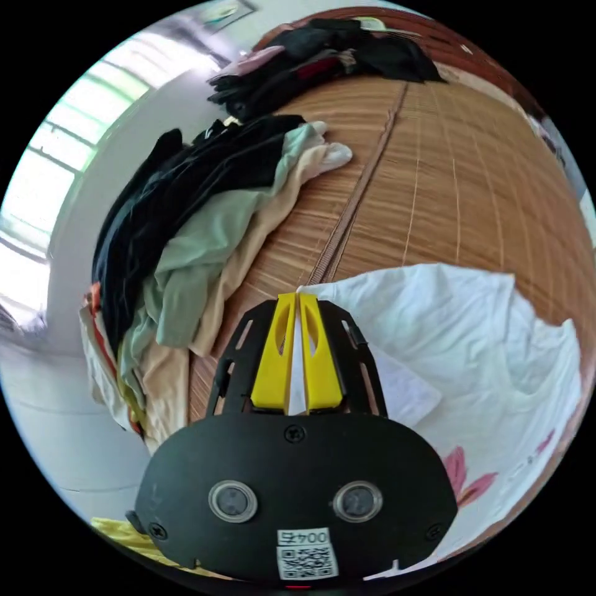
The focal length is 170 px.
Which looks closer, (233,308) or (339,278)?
(339,278)

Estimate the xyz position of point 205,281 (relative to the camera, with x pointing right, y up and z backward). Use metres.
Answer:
(-0.134, 0.030, -0.226)

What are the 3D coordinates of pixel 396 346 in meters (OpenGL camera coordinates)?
(0.090, -0.040, -0.140)

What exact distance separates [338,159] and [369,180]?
0.060 metres

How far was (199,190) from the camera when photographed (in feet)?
0.643

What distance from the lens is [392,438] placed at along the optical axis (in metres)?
0.041

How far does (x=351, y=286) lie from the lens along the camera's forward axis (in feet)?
0.526

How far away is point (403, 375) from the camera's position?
134 mm

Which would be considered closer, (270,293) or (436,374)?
(436,374)

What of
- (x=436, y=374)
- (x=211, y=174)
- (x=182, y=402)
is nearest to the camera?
(x=436, y=374)

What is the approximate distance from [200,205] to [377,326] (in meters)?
0.271

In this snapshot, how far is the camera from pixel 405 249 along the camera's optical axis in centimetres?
16.2

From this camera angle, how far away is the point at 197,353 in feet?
0.781

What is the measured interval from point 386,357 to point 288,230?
0.196 metres

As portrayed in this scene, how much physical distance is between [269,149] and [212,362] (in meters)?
0.340

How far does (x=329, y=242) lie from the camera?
198 mm

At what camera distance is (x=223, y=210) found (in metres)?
0.205

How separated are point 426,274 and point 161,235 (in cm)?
33.7

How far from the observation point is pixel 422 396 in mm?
124

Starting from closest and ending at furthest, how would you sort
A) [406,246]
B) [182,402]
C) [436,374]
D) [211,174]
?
[436,374], [406,246], [211,174], [182,402]

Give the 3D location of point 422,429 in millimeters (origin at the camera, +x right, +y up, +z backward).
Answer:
(122, -125, -116)

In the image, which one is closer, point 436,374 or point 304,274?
point 436,374

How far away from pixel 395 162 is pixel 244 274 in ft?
0.934
